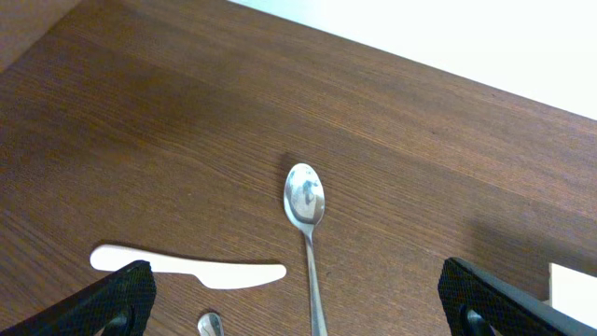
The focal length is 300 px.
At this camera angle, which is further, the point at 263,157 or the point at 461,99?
the point at 461,99

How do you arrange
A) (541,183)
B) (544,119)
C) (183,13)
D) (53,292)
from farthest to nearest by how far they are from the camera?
(183,13), (544,119), (541,183), (53,292)

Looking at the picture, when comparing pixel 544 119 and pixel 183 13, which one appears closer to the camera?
pixel 544 119

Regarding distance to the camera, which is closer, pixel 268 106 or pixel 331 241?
pixel 331 241

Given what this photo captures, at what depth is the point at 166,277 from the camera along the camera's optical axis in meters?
0.274

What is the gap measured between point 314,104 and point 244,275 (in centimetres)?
21.1

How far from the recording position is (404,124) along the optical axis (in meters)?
0.363

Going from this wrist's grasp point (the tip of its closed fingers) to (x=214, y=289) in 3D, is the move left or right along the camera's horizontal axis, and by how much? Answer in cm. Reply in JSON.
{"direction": "left", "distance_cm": 7.7}

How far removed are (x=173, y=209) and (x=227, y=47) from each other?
23.0cm

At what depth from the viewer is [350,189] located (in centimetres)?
32.2

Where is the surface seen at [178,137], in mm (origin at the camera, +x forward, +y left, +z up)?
(339, 136, 35)

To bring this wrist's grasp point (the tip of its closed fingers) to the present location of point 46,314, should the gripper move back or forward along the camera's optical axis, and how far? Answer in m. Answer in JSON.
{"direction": "back", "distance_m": 0.033}

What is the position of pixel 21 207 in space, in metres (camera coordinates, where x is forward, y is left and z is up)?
(0.295, 0.274, -0.038)

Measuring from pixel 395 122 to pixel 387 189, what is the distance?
0.290 feet

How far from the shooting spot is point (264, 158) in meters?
0.333

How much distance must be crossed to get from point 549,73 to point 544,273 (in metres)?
0.236

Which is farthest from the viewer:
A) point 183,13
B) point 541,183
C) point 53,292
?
point 183,13

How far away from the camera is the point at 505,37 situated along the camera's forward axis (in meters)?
0.347

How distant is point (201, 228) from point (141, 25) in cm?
30.7

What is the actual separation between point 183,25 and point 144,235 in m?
0.293

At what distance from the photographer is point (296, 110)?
364 millimetres

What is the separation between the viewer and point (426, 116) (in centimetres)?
37.0

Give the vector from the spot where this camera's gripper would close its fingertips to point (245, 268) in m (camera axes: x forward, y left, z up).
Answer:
(0.186, 0.049, -0.058)

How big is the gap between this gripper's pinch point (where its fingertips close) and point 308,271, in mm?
199

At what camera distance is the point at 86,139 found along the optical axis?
0.332m

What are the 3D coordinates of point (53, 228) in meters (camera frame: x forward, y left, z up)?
(0.288, 0.237, -0.057)

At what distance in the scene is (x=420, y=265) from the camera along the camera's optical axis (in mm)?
292
